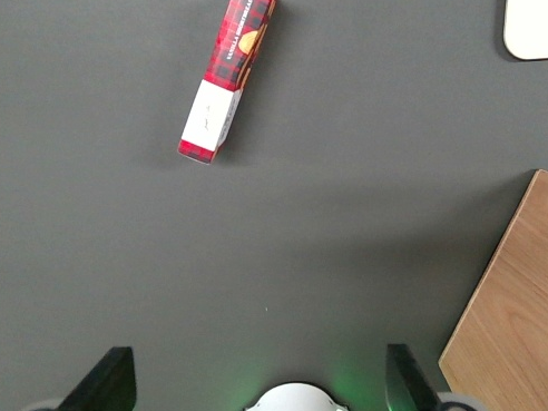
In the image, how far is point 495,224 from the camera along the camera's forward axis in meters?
0.63

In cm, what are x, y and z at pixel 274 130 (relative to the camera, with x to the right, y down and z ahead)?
(0.1, -10.3, 60.0)

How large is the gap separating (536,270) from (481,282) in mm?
112

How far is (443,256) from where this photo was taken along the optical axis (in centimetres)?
64.8

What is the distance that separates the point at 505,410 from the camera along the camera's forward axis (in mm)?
514

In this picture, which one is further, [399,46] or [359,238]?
[359,238]

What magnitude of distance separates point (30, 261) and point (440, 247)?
62.6 cm

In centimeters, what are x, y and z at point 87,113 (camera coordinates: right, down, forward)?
(-25.5, -12.6, 60.0)

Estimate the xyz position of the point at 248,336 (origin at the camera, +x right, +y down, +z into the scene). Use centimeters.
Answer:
(-4.0, 21.3, 70.0)

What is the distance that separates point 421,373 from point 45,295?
701 millimetres

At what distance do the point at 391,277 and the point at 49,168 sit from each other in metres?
0.53

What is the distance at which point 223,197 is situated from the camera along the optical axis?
0.63 m

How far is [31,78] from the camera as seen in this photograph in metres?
0.59

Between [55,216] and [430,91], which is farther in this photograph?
[55,216]

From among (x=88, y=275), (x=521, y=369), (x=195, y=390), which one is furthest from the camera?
(x=195, y=390)

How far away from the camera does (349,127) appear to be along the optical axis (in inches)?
23.43

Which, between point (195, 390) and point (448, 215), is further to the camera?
point (195, 390)

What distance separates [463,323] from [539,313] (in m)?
0.15

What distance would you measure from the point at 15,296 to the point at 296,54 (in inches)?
22.44

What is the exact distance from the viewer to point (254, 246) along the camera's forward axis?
65.3cm

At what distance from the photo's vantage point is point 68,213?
64.5 centimetres

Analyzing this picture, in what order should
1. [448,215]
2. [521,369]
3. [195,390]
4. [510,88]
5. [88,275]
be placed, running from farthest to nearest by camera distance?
[195,390], [88,275], [448,215], [510,88], [521,369]

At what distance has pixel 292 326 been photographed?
2.271ft
